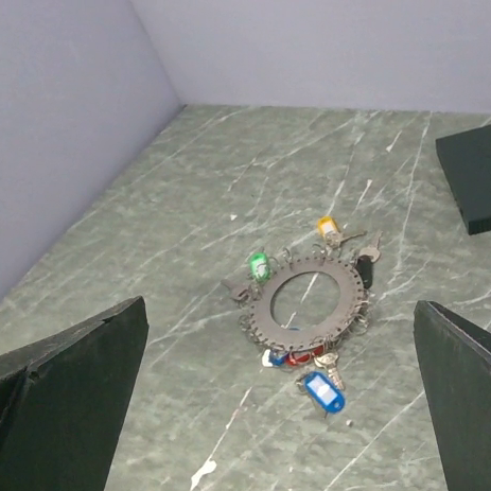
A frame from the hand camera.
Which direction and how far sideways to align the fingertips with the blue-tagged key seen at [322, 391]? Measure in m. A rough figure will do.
0.03 meters to the right
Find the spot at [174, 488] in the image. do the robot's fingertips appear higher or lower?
higher
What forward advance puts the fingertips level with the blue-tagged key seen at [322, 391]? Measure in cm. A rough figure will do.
approx. 11 centimeters
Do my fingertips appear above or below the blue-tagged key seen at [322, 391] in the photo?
above
